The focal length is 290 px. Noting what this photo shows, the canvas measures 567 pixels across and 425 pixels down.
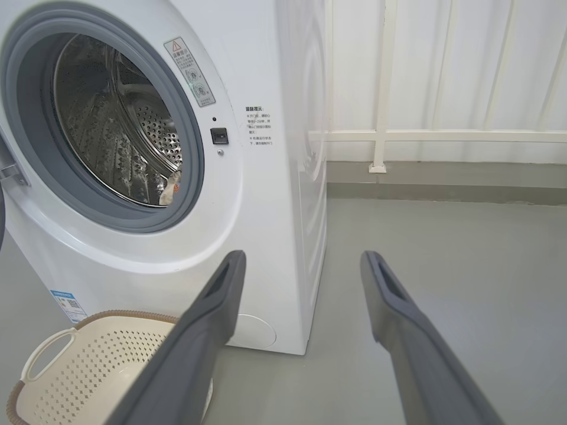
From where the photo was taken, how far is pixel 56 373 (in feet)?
1.576

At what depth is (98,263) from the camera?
52.4cm

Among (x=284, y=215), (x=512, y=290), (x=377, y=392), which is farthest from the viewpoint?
(x=512, y=290)

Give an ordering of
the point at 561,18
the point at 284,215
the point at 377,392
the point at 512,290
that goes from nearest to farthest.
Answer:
the point at 284,215
the point at 377,392
the point at 512,290
the point at 561,18

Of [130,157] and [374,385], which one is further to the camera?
[130,157]

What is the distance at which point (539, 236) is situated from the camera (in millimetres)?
785

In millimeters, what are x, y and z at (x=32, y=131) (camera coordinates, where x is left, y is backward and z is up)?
(384, -441, 124)

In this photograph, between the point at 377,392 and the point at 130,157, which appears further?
the point at 130,157

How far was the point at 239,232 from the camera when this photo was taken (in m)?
0.414

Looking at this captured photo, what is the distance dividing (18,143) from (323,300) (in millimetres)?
635

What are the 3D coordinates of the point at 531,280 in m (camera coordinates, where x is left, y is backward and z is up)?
(-0.593, -0.657, -0.162)

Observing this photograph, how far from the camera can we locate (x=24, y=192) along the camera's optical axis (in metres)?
0.493

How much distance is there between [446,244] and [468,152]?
19.21 inches

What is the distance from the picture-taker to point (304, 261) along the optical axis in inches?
18.64

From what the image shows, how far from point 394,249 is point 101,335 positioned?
71.6 centimetres

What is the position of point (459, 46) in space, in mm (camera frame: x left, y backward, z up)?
(-556, -875, 523)

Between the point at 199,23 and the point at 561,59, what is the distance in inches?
44.00

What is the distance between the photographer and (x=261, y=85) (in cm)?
30.6

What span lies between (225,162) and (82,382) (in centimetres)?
48.7

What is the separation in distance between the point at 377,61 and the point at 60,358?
1.097 metres

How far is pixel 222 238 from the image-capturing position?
0.434m

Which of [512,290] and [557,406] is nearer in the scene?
[557,406]

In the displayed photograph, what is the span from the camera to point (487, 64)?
88.3cm
